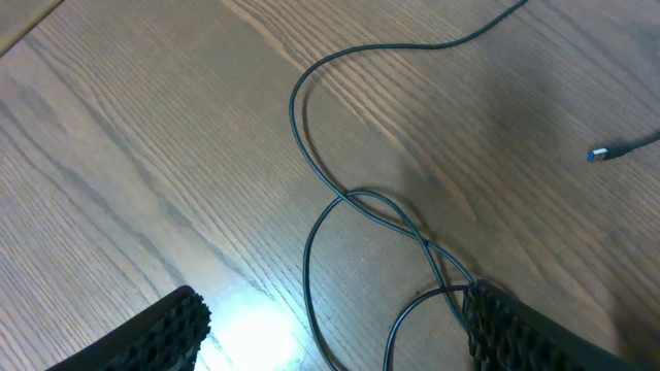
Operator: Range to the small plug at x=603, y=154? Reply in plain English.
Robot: The small plug at x=603, y=154 sits 0.305 m from the camera.
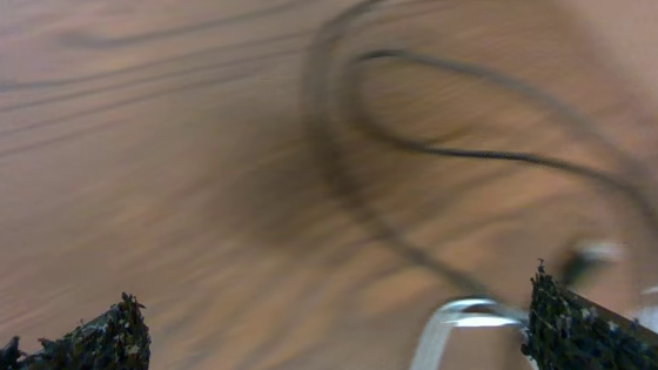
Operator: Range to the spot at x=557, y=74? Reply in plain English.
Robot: The spot at x=557, y=74 sits 0.303 m from the camera.
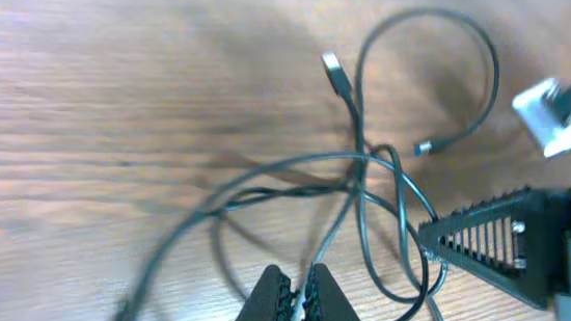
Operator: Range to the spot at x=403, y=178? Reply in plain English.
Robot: The spot at x=403, y=178 sits 0.286 m from the camera.
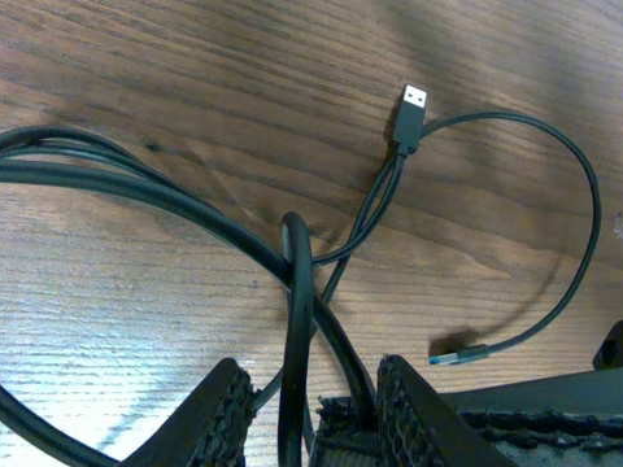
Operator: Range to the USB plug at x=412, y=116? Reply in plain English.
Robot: The USB plug at x=412, y=116 sits 0.229 m from the camera.
